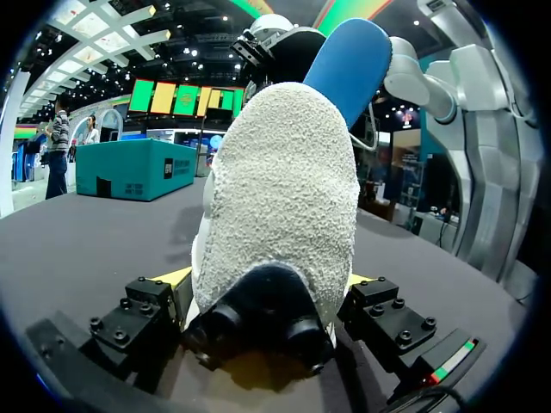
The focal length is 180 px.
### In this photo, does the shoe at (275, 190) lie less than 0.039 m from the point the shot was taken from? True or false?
False

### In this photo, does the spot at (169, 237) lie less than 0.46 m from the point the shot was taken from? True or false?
True

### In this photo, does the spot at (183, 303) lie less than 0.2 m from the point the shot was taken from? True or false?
True

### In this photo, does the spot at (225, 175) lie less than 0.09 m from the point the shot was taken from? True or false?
True

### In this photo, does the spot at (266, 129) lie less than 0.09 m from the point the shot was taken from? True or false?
True

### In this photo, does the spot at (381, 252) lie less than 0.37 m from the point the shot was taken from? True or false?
True

